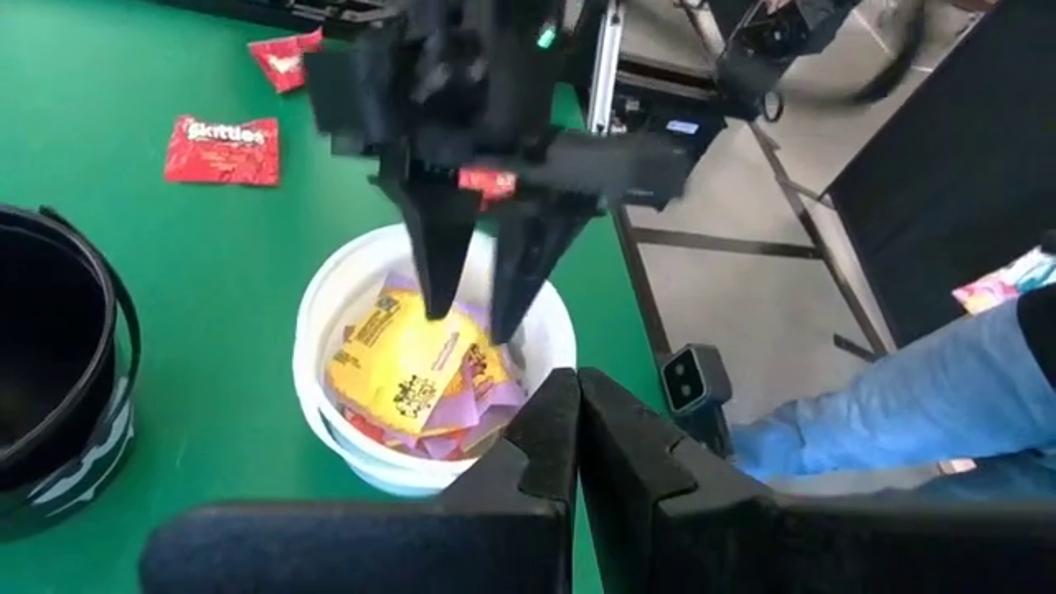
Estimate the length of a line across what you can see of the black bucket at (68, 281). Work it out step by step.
Real size ≈ 14.4 cm
Edge pixels: (70, 225), (70, 512)
Size in pixels = 512 - 225 = 287 px
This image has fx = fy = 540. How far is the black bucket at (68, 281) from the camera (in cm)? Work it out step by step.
Distance = focal length × real size / size in pixels = 540 × 14.4 / 287 = 27.1 cm
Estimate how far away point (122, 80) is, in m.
0.454
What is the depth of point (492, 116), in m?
0.216
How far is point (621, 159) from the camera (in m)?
0.176
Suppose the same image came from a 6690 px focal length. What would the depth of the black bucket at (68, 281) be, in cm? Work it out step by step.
Distance = focal length × real size / size in pixels = 6690 × 14.4 / 287 = 335.7 cm
